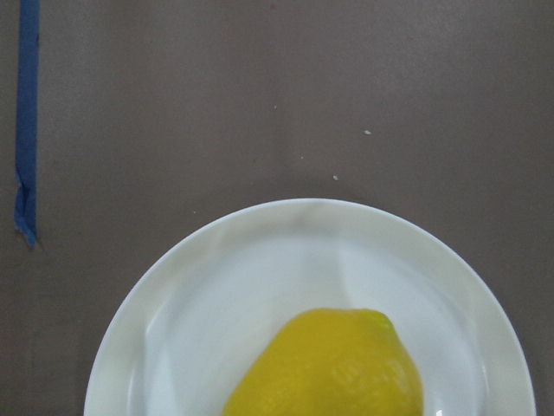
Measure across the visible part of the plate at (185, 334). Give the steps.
True size ≈ 15.7 cm
Edge pixels: (119, 307), (500, 307)
Size in the image = 500 − 119 = 381 px
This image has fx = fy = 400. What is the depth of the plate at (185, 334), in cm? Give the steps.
Distance from the camera = focal length × true size ÷ size in the image = 400 × 15.7 ÷ 381 = 16.5 cm
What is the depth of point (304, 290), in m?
0.182
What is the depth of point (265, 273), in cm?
18.1
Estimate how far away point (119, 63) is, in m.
0.194
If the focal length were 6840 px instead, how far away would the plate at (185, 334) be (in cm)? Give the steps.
Distance from the camera = focal length × true size ÷ size in the image = 6840 × 15.7 ÷ 381 = 281.9 cm
